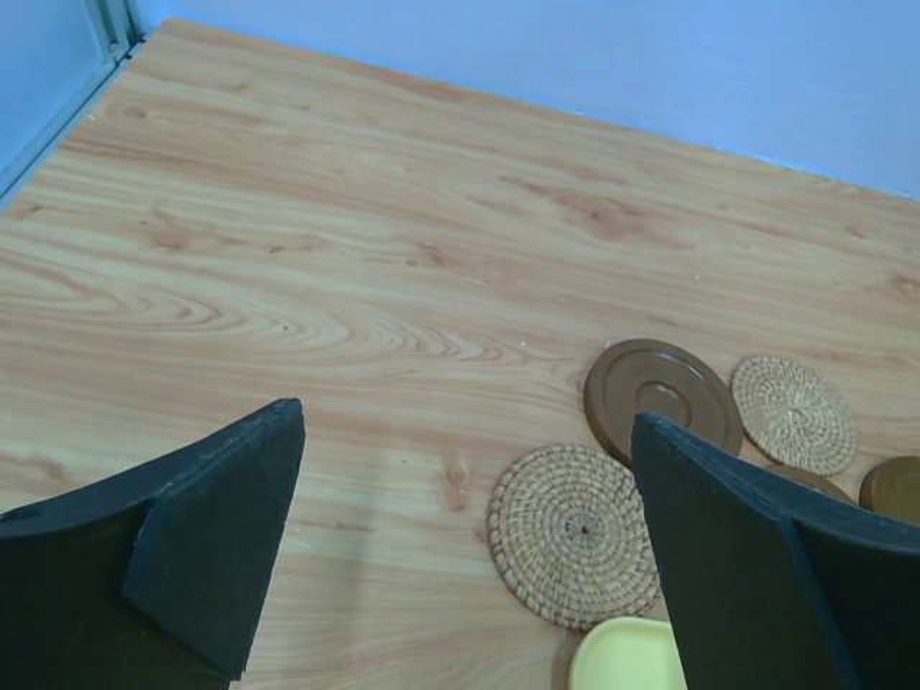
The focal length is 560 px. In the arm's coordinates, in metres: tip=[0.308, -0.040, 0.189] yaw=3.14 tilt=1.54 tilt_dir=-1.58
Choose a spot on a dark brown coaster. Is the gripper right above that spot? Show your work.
Dark brown coaster: pixel (637, 377)
Spot straight below the gripper: (398, 594)
Offset right in the image ≈ 0.151 m
Offset up in the image ≈ 0.150 m
Image right, in the arm's axes = (cos(yaw), sin(yaw)) = (cos(3.14), sin(3.14)) = (-1.000, 0.002)
Image up, in the arm's axes = (-sin(yaw), cos(yaw)) = (-0.002, -1.000)
Move = offset right * image right + offset up * image up = 0.151 * (-1.000, 0.002) + 0.150 * (-0.002, -1.000) = (-0.151, -0.150) m
Target = tip + move = (0.308, -0.040) + (-0.151, -0.150) = (0.157, -0.190) m
Distance to move = sqrt((-0.151)^2 + (-0.150)^2) = 0.213 m
Lined up (within 0.02 m)? 0.213 >= 0.02, so no
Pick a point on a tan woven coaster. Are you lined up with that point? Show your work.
Tan woven coaster: pixel (797, 417)
Spot straight below the gripper: (398, 594)
Offset right in the image ≈ 0.277 m
Offset up in the image ≈ 0.139 m
Image right, in the arm's axes = (cos(yaw), sin(yaw)) = (cos(3.14), sin(3.14)) = (-1.000, 0.002)
Image up, in the arm's axes = (-sin(yaw), cos(yaw)) = (-0.002, -1.000)
Move = offset right * image right + offset up * image up = 0.277 * (-1.000, 0.002) + 0.139 * (-0.002, -1.000) = (-0.277, -0.138) m
Target = tip + move = (0.308, -0.040) + (-0.277, -0.138) = (0.031, -0.178) m
Distance to move = sqrt((-0.277)^2 + (-0.138)^2) = 0.309 m
Lined up (within 0.02 m)? 0.309 >= 0.02, so no
